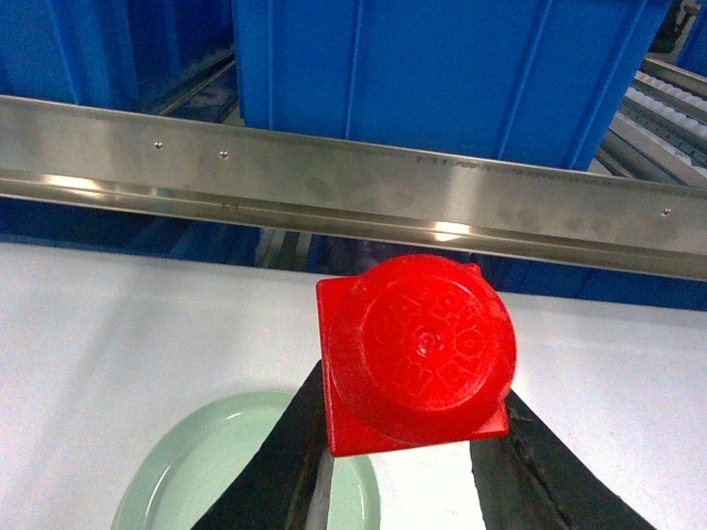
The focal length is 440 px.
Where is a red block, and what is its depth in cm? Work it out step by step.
Position in the image: (418, 339)
Opposite edges: (405, 256), (428, 444)
Size in pixels = √((428 − 405)² + (444 − 256)²) = 189 px
Actual size ≈ 2.9 cm
Depth = focal length × actual size ÷ size in pixels = 440 × 2.9 ÷ 189 = 6.8 cm
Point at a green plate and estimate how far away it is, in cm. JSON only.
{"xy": [200, 457], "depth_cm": 35.0}
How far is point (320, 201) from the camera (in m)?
0.412
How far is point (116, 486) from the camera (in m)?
0.329
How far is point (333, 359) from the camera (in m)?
0.071
